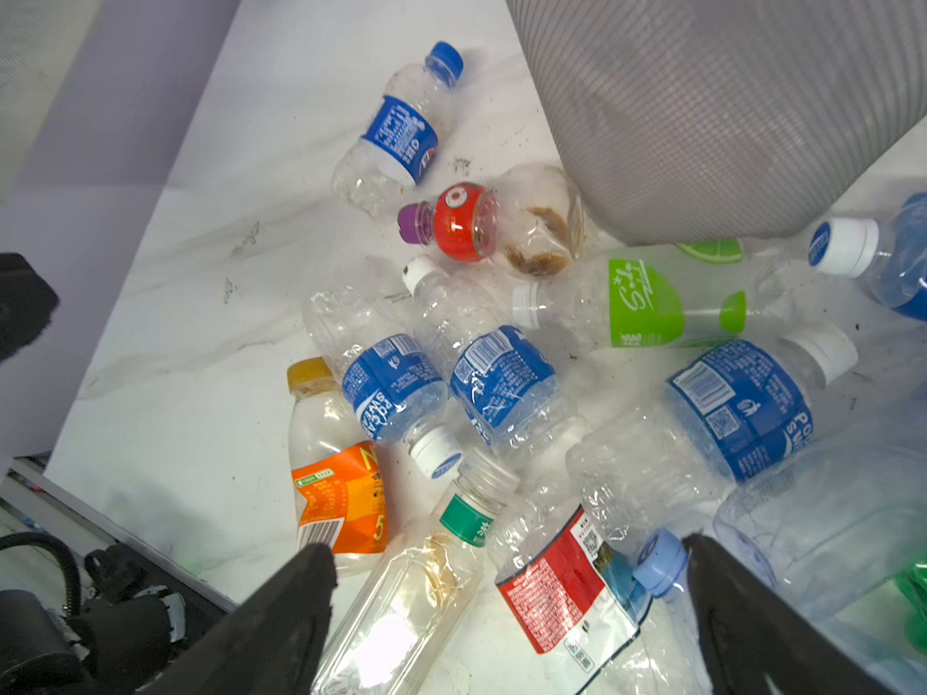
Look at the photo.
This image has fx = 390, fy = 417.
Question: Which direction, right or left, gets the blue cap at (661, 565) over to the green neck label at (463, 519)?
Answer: left

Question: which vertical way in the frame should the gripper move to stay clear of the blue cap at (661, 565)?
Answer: up

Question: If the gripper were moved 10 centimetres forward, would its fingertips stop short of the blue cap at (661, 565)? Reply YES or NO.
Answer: NO

